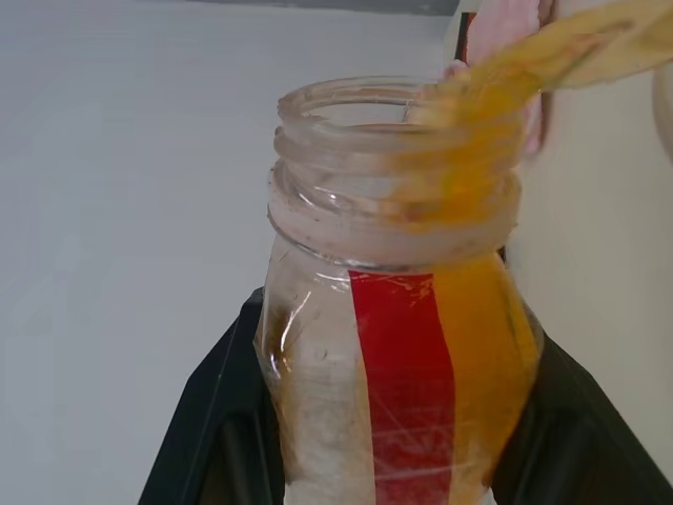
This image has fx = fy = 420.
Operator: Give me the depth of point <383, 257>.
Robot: As far as I can tell, point <383, 257> is 0.064 m from the camera.
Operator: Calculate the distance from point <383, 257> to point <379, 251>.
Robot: From point <383, 257> to point <379, 251> it is 0.001 m.
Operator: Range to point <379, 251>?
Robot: The z-distance from the camera to point <379, 251> is 0.063 m.
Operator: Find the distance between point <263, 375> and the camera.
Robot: Relative to the camera, point <263, 375> sits at a depth of 0.067 m.
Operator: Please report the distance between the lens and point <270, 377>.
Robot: Looking through the camera, point <270, 377> is about 0.066 m away.
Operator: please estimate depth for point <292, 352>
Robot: Seen from the camera, point <292, 352> lies at a depth of 0.065 m.
